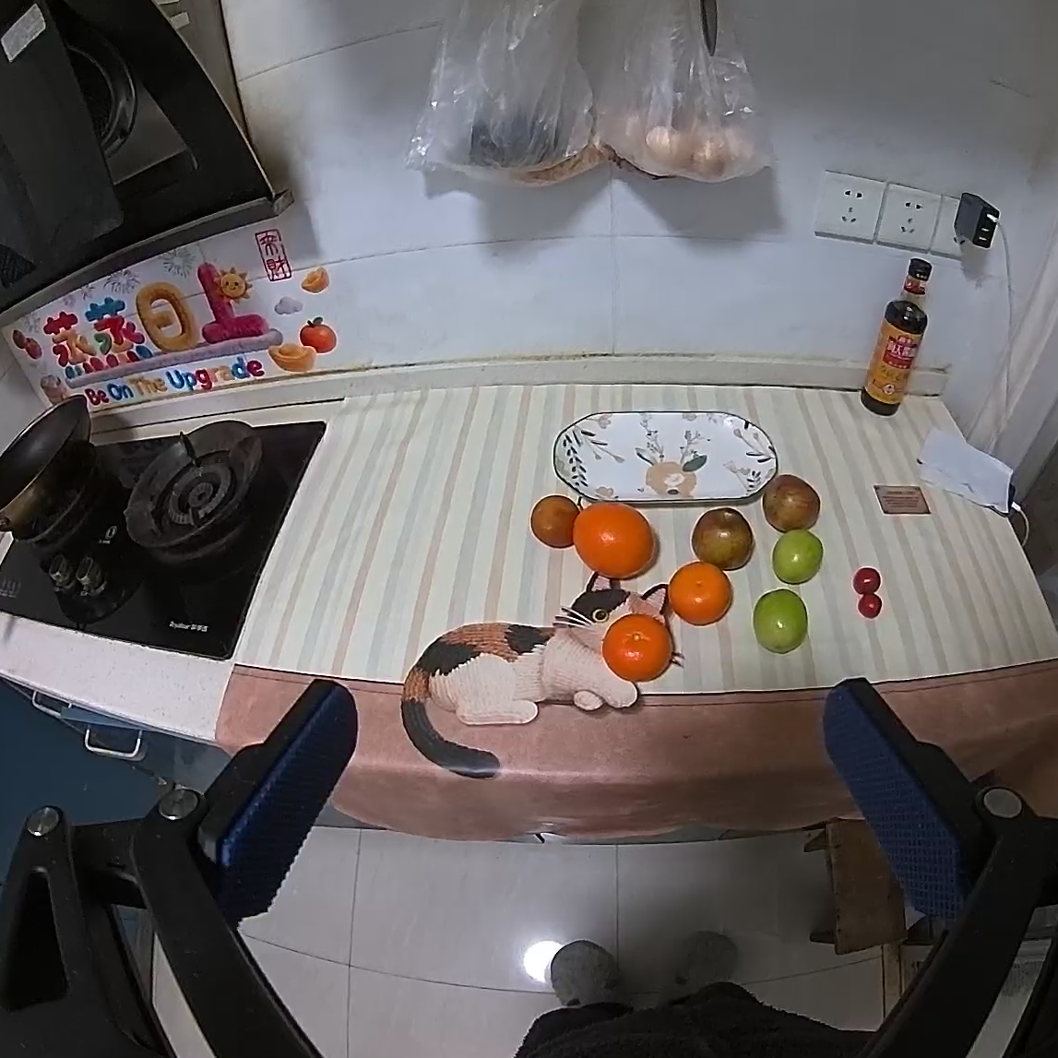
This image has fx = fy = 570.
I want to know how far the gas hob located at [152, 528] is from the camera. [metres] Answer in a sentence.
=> The z-distance from the camera to the gas hob located at [152, 528] is 0.621 metres.
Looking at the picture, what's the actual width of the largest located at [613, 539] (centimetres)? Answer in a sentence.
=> The breadth of the largest located at [613, 539] is about 8.3 centimetres.
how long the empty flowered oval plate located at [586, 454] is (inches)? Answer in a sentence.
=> The longest measurement of the empty flowered oval plate located at [586, 454] is around 11.0 inches.
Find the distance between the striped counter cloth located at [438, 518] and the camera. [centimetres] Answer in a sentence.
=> The range from the camera to the striped counter cloth located at [438, 518] is 65.5 centimetres.
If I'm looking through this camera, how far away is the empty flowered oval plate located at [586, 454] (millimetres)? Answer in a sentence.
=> The empty flowered oval plate located at [586, 454] has a depth from the camera of 704 millimetres.
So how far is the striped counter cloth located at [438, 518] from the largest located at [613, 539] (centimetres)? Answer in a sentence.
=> The vector from the striped counter cloth located at [438, 518] to the largest located at [613, 539] has a length of 22.5 centimetres.
